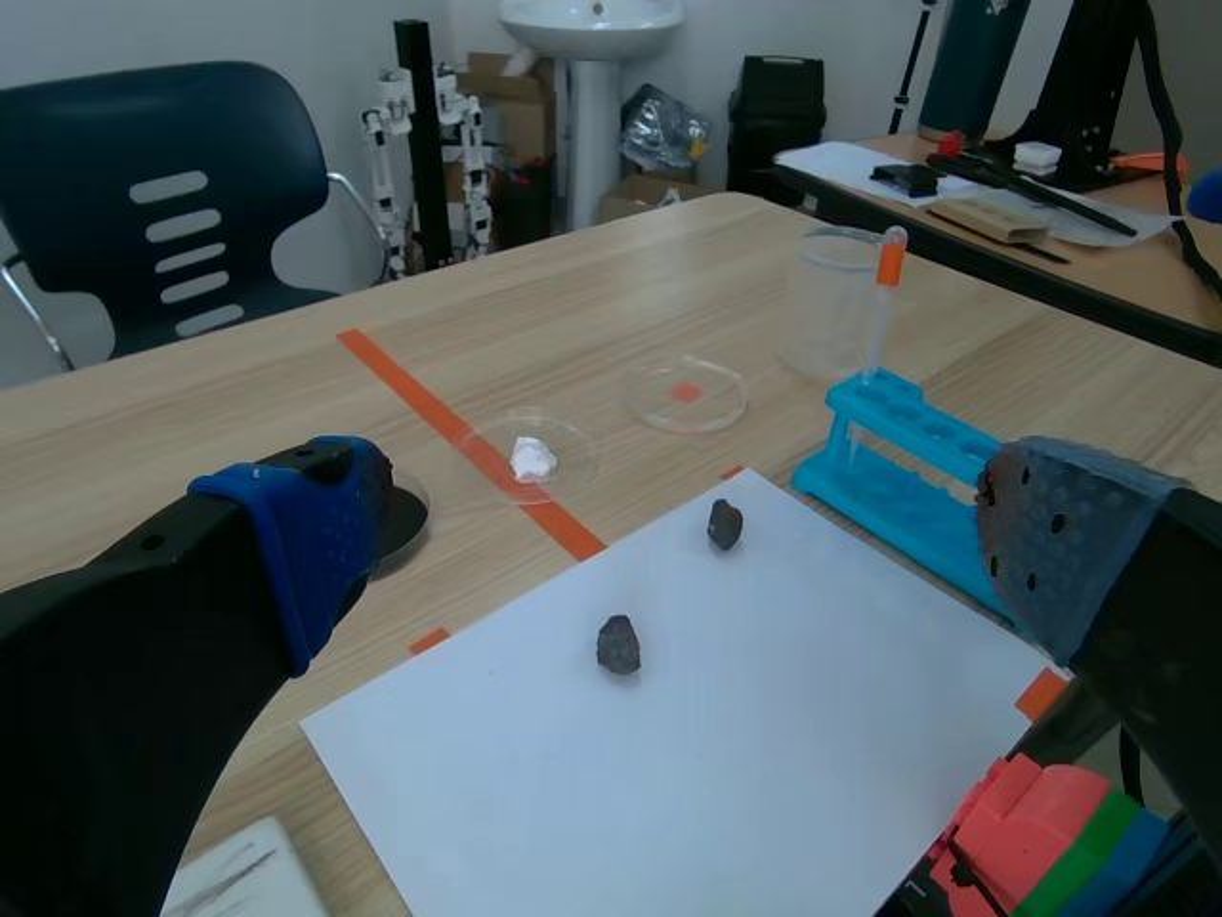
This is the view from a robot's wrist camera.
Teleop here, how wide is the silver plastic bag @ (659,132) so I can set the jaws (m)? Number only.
0.259
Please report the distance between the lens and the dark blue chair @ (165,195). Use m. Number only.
1.061
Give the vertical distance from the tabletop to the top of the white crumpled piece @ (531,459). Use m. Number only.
0.016
